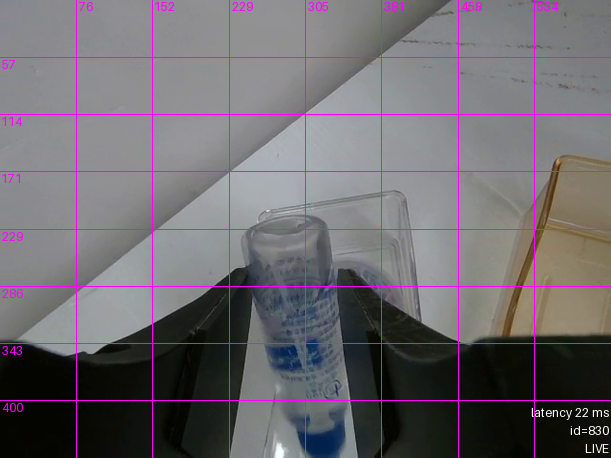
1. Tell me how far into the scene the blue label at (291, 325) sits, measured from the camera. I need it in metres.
Approximately 0.136 meters.
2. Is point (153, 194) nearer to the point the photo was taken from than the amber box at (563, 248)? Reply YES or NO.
NO.
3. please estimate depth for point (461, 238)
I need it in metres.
Approximately 0.238 meters.
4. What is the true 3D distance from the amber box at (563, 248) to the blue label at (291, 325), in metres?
Approximately 0.180 meters.
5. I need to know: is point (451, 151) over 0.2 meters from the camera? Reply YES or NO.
YES.
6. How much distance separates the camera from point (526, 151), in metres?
Approximately 0.246 meters.
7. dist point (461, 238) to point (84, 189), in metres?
Approximately 0.256 meters.
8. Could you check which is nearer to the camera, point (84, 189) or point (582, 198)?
Point (582, 198).
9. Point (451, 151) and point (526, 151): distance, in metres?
Approximately 0.047 meters.
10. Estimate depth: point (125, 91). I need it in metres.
Approximately 0.225 meters.
